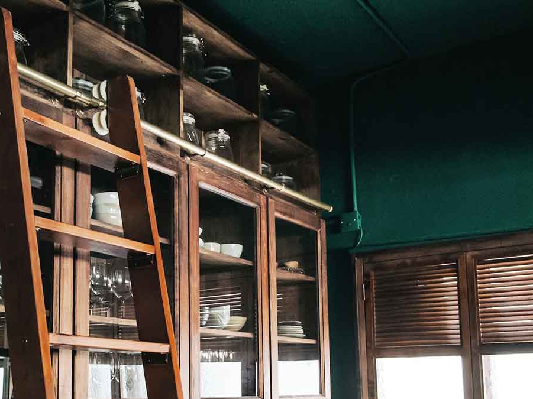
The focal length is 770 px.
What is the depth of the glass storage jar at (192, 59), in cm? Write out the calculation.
Edges: (192, 33), (192, 77)
True span ≈ 16.6 cm
Span in pixels = 77 - 33 = 44 px
Depth = focal length * true span / span in pixels = 770 * 16.6 / 44 = 290.5 cm
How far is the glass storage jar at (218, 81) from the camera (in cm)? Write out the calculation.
Edges: (225, 66), (225, 96)
True span ≈ 12.1 cm
Span in pixels = 96 - 66 = 30 px
Depth = focal length * true span / span in pixels = 770 * 12.1 / 30 = 310.6 cm
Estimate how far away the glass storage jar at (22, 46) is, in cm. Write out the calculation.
Edges: (20, 30), (24, 65)
True span ≈ 9.8 cm
Span in pixels = sqrt((24 - 20)^2 + (65 - 30)^2) = 35 px
Depth = focal length * true span / span in pixels = 770 * 9.8 / 35 = 215.6 cm
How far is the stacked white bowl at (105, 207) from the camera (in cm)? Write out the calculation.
Edges: (107, 191), (107, 224)
True span ≈ 9.3 cm
Span in pixels = 224 - 191 = 33 px
Depth = focal length * true span / span in pixels = 770 * 9.3 / 33 = 217.0 cm
